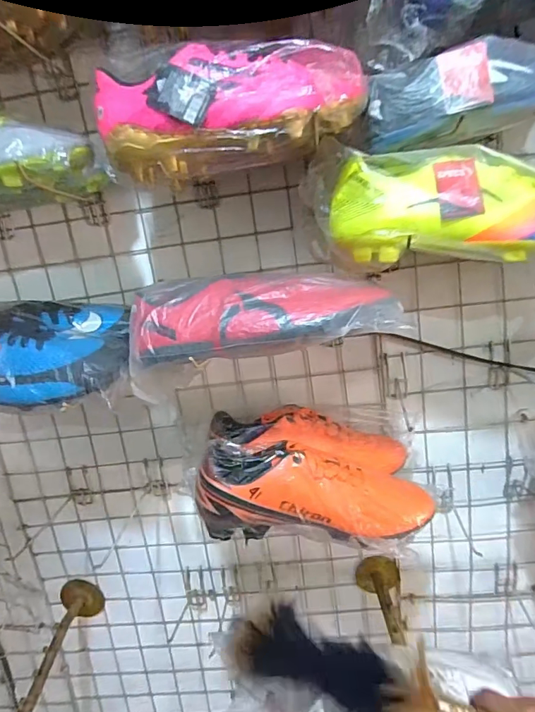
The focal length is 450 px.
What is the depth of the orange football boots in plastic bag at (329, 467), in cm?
54.0
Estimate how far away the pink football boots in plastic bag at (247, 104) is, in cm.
43.4
